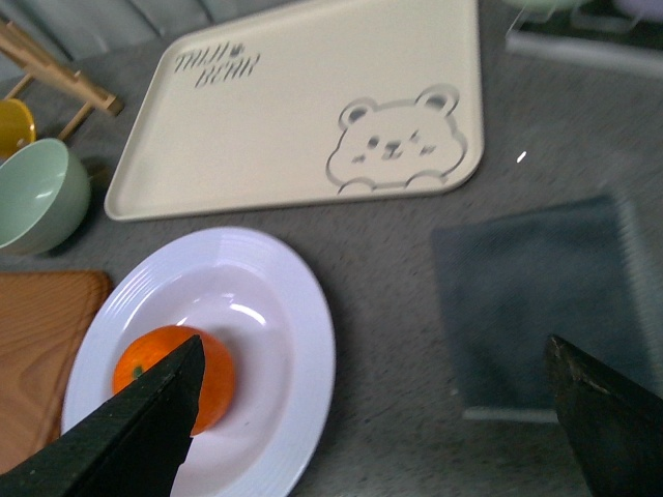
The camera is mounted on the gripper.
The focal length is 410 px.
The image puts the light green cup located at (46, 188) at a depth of 471 mm.
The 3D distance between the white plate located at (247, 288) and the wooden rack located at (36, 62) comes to 450 mm.
